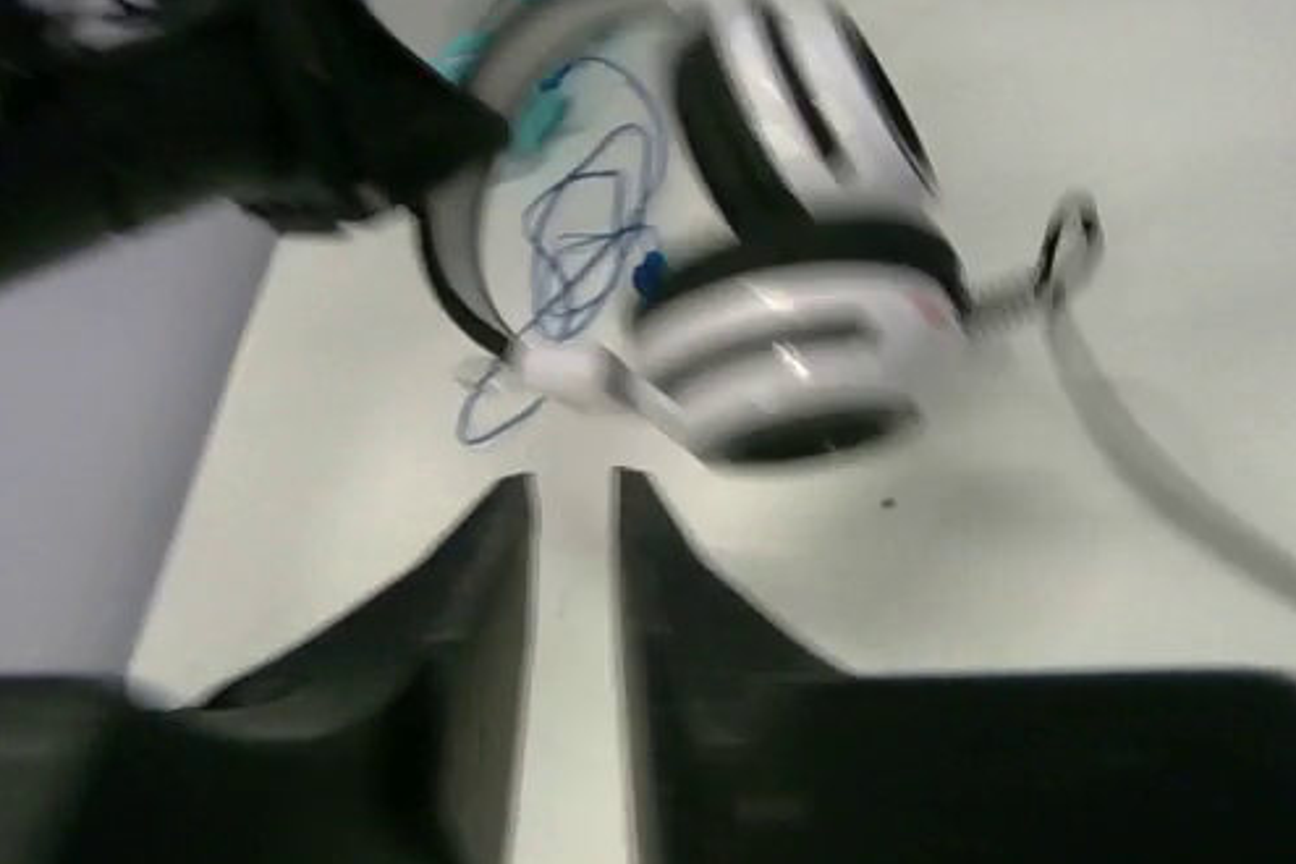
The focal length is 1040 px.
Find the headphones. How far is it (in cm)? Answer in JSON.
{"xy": [794, 339], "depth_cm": 26.9}
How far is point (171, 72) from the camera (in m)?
0.297
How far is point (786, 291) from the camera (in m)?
0.268
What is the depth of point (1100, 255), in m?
0.400
